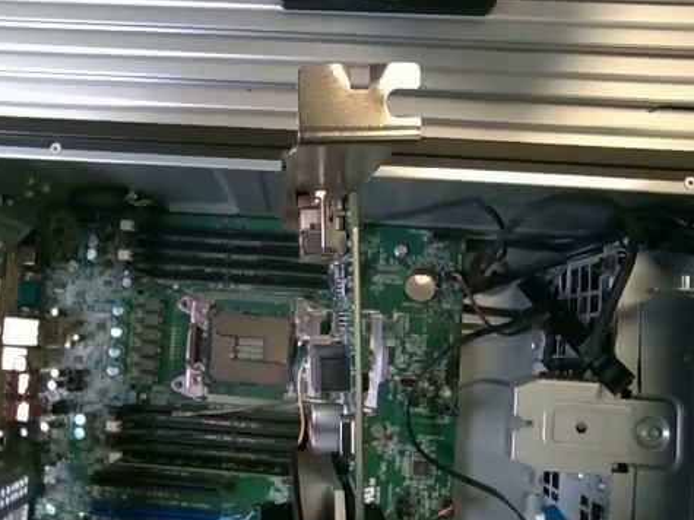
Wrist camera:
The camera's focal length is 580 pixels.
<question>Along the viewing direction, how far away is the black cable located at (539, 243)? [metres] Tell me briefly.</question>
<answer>0.389 m.</answer>
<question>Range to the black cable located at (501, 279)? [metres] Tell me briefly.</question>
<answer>Approximately 0.399 m.</answer>
